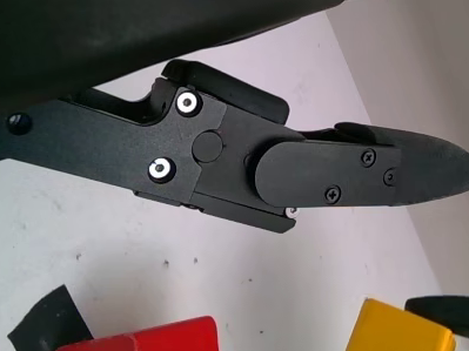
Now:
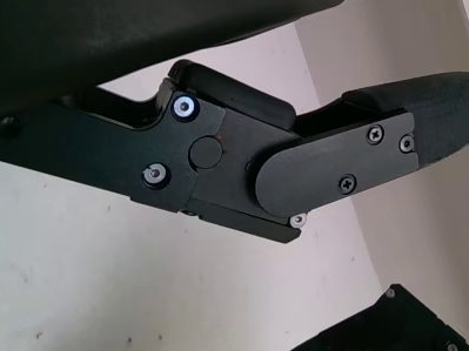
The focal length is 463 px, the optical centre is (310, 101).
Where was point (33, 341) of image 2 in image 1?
[73, 261]
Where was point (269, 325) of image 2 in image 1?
[301, 250]
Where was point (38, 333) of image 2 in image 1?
[77, 255]
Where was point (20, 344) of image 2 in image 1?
[61, 264]
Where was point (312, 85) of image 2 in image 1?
[328, 19]
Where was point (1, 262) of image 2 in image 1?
[33, 189]
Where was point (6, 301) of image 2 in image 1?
[43, 225]
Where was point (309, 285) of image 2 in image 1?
[339, 214]
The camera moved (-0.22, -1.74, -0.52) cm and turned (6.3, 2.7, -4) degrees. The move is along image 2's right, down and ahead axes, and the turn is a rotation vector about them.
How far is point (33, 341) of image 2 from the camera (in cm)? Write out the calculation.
In image 1: (73, 261)
Lens distortion: small
With the camera's turn undone = (73, 261) rotated by (-6.3, -2.7, 4) degrees = (20, 306)
Disparity in y = 306 − 341 = -35 px
Pixels from centre = 306 − 101 = 205 px
Depth = (focal length × move down − pixels from centre × move ahead) / disparity = (463 × (-1.74) − 205 × (-0.52)) / (-35) = (-805.62 − (-106.6)) / (-35) = -699.02 / (-35) = 20.0 cm
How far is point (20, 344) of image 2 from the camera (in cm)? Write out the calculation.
In image 1: (61, 264)
Lens distortion: small
With the camera's turn undone = (61, 264) rotated by (-6.3, -2.7, 4) degrees = (6, 309)
Disparity in y = 309 − 344 = -35 px
Pixels from centre = 309 − 101 = 208 px
Depth = (focal length × move down − pixels from centre × move ahead) / disparity = (463 × (-1.74) − 208 × (-0.52)) / (-35) = (-805.62 − (-108.16)) / (-35) = -697.46 / (-35) = 19.9 cm
